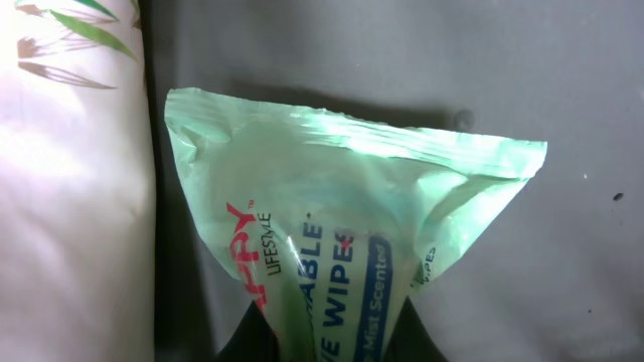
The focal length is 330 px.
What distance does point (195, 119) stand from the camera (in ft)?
0.282

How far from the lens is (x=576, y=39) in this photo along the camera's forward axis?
0.102 m

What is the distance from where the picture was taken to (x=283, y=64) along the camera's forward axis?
9.3cm

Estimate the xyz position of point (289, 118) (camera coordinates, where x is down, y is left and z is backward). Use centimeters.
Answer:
(-1.7, 0.9, -8.9)

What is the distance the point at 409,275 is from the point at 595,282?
100 mm

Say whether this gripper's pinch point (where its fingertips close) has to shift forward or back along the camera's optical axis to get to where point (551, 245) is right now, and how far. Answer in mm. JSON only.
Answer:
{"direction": "forward", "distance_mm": 21}

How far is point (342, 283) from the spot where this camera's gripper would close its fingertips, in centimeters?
3.3

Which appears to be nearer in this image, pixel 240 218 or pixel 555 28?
pixel 240 218

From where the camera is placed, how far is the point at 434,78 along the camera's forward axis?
10.0cm

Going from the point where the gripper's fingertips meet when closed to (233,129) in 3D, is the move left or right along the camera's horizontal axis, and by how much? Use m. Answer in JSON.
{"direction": "left", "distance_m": 0.023}

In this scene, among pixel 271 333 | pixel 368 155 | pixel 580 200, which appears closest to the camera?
pixel 271 333

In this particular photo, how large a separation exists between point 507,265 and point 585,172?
4.2 centimetres

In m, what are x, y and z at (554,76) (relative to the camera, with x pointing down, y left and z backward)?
(-0.034, -0.074, -0.104)

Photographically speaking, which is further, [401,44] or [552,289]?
[552,289]

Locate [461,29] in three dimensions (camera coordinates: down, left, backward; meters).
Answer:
(-0.046, -0.041, -0.098)

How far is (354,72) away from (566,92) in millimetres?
70

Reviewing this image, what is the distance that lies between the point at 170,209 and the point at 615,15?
0.153m

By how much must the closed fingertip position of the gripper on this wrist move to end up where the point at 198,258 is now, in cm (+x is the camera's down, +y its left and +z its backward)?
(-0.8, 4.0, -1.2)

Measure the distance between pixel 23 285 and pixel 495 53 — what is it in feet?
0.463

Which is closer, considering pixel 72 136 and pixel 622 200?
pixel 72 136

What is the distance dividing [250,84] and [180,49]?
0.83 inches

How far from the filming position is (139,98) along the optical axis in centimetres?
8.9

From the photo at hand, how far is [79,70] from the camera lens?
7.8 cm

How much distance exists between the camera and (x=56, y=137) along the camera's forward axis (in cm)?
7.8

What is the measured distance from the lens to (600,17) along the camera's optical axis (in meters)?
0.102

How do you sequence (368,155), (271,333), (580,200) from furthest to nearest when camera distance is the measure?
(580,200) > (368,155) > (271,333)

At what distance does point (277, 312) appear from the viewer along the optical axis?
6.9 centimetres
